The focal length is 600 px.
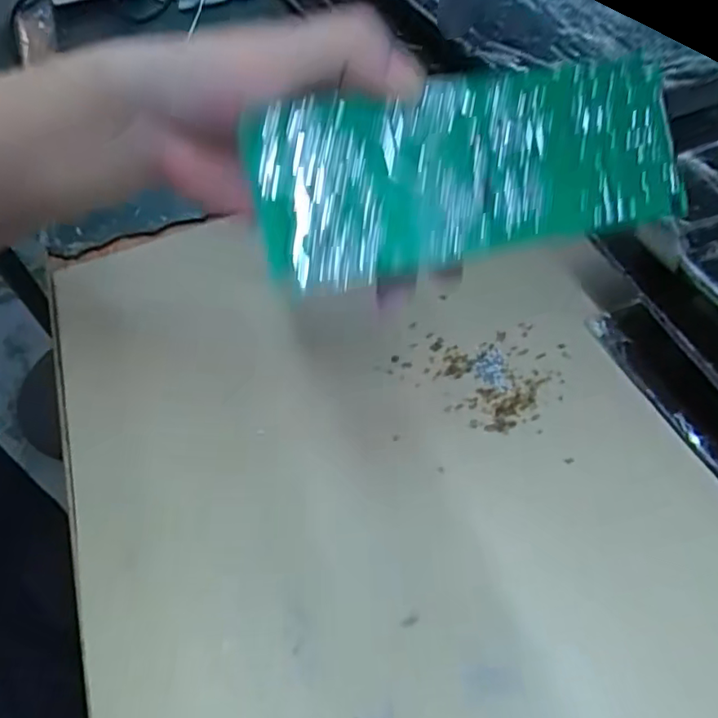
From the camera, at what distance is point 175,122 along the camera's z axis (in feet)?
0.76

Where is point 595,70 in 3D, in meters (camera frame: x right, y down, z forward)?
(0.091, -0.112, 0.230)

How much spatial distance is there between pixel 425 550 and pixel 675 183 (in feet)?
0.59

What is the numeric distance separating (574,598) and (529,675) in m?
0.04

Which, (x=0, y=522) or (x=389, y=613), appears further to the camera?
(x=0, y=522)

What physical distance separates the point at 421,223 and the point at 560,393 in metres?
0.13

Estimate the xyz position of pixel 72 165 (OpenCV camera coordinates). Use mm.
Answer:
(-130, -88, 270)

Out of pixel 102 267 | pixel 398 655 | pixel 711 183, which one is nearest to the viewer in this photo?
pixel 398 655

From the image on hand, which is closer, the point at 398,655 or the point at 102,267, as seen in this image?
the point at 398,655

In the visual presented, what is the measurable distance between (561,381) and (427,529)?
10.3 cm

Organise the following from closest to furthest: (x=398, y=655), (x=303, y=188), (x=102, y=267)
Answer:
1. (x=303, y=188)
2. (x=398, y=655)
3. (x=102, y=267)

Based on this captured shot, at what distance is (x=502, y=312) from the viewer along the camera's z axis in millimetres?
323

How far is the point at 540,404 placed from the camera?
11.38 inches

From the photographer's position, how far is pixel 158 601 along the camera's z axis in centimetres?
24.8

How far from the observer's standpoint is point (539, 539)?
252mm

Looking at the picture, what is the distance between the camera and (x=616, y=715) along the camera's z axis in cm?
21.2

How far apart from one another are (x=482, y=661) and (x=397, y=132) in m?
0.20

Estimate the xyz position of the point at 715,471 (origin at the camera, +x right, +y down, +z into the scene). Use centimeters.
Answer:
(15.4, 4.8, 25.7)

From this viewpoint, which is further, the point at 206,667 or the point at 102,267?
the point at 102,267

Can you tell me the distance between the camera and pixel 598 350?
11.96 inches

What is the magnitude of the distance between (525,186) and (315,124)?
0.08m

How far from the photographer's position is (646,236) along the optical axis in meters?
0.28

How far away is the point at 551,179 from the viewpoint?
225 millimetres
